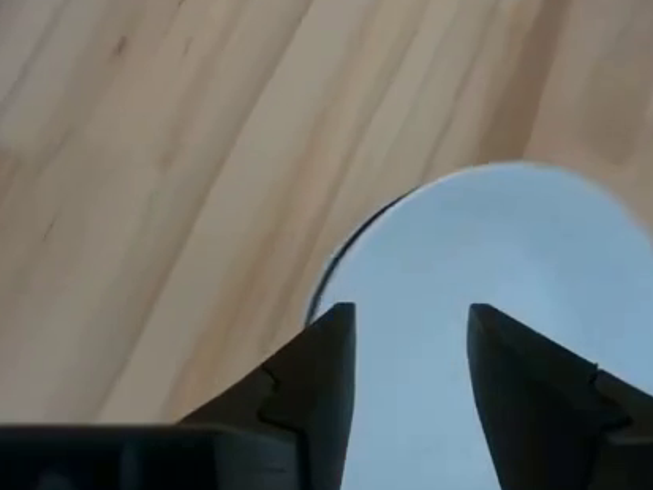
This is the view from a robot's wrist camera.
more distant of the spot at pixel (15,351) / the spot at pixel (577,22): The spot at pixel (577,22)
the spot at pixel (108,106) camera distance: 0.244 meters
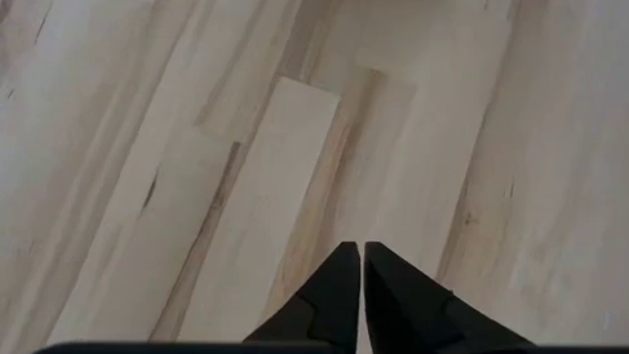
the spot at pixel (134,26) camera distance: 0.280 meters
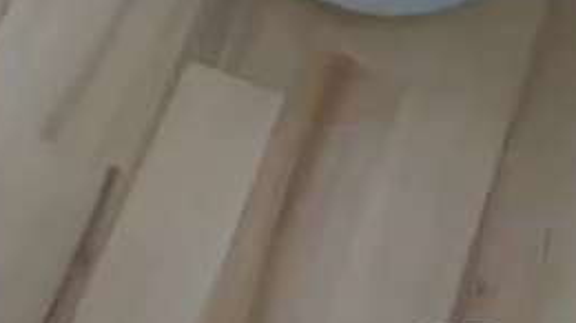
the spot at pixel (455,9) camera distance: 0.315 meters
